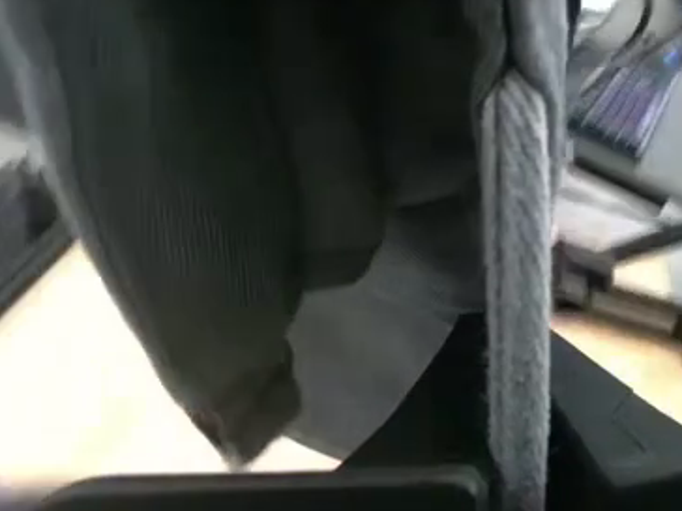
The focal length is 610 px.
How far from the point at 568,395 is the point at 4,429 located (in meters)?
0.572

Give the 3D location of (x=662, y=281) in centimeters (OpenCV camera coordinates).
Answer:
(46.0, 3.9, 81.3)

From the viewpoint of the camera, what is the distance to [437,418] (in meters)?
0.068

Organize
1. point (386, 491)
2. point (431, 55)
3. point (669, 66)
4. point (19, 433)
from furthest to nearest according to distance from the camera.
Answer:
1. point (669, 66)
2. point (19, 433)
3. point (431, 55)
4. point (386, 491)

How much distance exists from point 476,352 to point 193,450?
507mm

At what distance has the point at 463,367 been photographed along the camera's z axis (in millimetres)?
82

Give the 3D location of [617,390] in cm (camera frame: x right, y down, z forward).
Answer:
(3.4, 1.7, 7.1)

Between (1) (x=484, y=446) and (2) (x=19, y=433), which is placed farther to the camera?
(2) (x=19, y=433)

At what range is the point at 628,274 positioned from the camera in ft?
2.677

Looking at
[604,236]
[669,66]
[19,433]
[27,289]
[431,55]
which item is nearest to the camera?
[431,55]

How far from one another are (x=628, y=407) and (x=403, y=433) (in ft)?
0.085

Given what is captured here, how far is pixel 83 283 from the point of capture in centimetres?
66.9

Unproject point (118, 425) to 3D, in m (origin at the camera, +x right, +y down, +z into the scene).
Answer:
(-0.186, 0.145, 0.559)

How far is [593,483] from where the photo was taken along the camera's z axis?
0.186 ft

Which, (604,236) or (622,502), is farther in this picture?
(604,236)

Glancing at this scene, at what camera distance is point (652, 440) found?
0.058 metres

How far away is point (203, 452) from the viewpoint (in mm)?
550

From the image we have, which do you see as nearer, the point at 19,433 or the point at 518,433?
the point at 518,433

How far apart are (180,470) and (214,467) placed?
1.05 inches

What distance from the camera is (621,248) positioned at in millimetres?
679

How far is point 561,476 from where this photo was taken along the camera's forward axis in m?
0.066

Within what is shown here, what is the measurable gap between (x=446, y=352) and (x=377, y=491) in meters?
0.055

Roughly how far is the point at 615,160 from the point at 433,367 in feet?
3.201
